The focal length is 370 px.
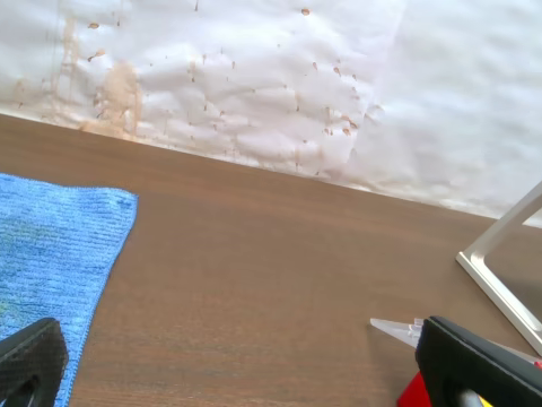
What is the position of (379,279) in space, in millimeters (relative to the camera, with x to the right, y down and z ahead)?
(126, 90, 446)

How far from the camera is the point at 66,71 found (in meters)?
0.515

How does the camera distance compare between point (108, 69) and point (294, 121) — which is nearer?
point (108, 69)

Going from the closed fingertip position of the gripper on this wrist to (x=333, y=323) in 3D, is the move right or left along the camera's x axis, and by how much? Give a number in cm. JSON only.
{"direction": "right", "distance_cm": 6.9}

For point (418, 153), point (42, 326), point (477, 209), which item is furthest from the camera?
point (477, 209)

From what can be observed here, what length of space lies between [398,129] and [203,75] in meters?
0.332

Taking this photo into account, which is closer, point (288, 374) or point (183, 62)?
point (288, 374)

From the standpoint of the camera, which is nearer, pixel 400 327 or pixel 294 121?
pixel 400 327

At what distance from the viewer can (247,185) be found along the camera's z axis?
21.84 inches

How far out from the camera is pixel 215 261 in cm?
37.9

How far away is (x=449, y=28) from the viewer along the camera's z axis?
577 mm

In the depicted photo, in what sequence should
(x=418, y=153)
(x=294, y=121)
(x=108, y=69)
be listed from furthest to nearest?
(x=418, y=153) → (x=294, y=121) → (x=108, y=69)

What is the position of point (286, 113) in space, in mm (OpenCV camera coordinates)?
(23, -144, 593)

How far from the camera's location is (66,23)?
48.8 centimetres

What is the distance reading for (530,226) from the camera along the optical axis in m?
0.761

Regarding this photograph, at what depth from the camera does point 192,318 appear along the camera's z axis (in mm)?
305

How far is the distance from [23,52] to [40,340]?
57.1 cm

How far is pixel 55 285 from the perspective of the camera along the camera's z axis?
0.282 m

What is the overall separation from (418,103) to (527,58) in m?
0.177

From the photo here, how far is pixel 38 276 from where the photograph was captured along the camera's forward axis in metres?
0.284

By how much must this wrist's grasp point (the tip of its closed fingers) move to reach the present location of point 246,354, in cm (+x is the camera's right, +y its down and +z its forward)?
(-1.0, 8.5, 19.7)

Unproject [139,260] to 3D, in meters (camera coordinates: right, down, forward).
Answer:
(-0.128, 0.055, 0.343)

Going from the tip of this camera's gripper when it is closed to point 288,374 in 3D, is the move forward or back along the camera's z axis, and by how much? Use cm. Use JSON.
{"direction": "forward", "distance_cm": 19.3}

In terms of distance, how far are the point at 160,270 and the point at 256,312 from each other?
0.099 meters

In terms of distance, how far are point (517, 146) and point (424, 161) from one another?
0.546 ft

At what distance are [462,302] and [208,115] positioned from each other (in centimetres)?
43.1

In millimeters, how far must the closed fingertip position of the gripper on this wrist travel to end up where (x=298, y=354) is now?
236
